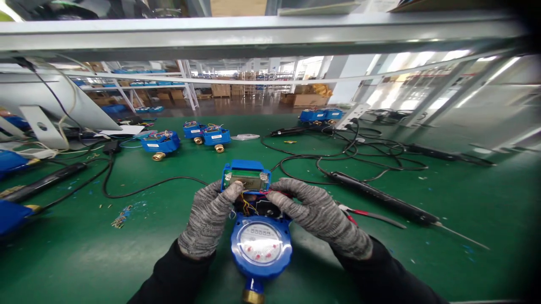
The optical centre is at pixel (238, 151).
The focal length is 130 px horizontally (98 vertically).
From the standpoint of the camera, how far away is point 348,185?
357mm

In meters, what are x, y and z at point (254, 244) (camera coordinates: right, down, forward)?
(0.023, 0.179, 0.190)

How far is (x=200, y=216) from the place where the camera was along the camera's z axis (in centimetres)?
16.7

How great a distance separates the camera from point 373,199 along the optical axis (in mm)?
324

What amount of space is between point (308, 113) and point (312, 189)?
2.796 ft

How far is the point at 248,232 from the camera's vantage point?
205 mm

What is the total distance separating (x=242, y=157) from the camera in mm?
559

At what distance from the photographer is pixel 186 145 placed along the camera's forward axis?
2.249 ft

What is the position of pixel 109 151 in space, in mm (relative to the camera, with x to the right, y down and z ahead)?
(-606, 2, 614)

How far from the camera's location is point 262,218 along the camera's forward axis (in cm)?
21.5

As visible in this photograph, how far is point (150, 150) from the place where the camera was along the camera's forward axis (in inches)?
20.81

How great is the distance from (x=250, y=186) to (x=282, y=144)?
498 mm

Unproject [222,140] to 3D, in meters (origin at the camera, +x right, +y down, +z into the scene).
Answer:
(-0.068, -0.064, 0.561)

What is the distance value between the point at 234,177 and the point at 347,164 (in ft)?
1.667

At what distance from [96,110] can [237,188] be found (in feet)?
2.796

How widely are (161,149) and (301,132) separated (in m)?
0.739

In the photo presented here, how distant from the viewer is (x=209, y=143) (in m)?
0.557
